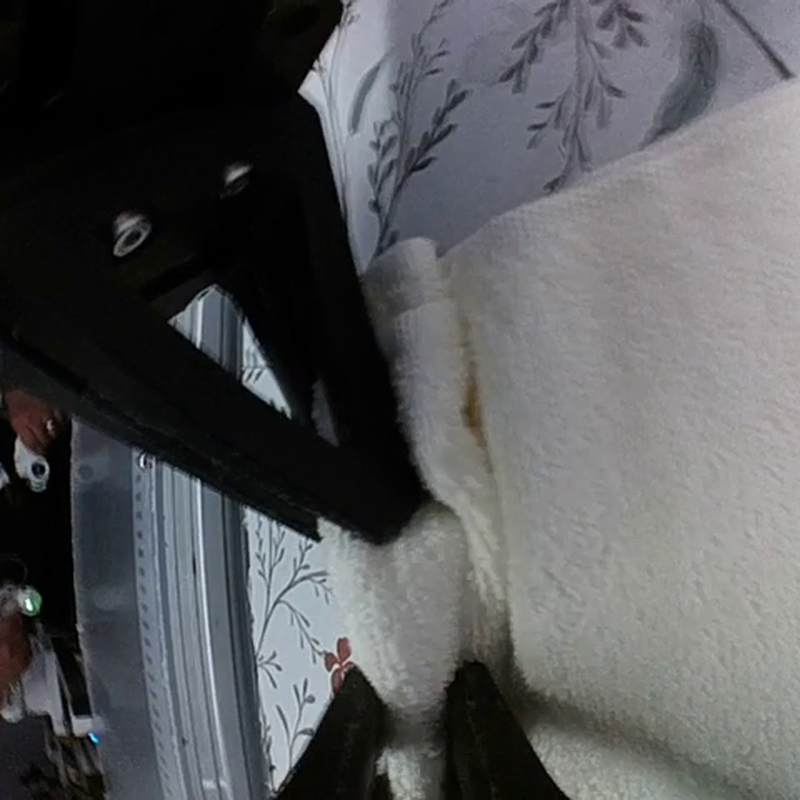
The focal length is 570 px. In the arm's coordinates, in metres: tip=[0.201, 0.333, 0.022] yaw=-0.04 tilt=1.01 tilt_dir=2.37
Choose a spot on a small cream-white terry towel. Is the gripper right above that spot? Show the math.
Small cream-white terry towel: at (679, 534)
Where the gripper would land: (477, 667)
Error right in the picture ≈ 0.045 m
Error up in the picture ≈ 0.029 m
Picture right, in the arm's axes = (cos(yaw), sin(yaw)) = (cos(-0.04), sin(-0.04)) = (0.999, -0.040)
Picture up, in the arm's axes = (-sin(yaw), cos(yaw)) = (0.040, 0.999)
Move = error right · picture right + error up · picture up = 0.045 · (0.999, -0.040) + 0.029 · (0.040, 0.999) = (0.046, 0.027) m
Target = tip + move = (0.201, 0.333) + (0.046, 0.027) = (0.247, 0.360) m
Length of the move = √(0.046² + 0.027²) = 0.053 m
Lined up (within 0.02 m)? 0.053 ≥ 0.02, so no
